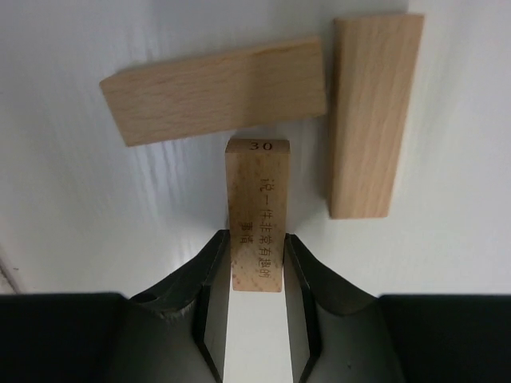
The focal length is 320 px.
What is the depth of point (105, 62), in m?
0.112
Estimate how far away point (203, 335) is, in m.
0.074
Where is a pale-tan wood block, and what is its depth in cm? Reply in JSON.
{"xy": [267, 84], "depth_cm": 10.4}
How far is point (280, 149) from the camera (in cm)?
11.7
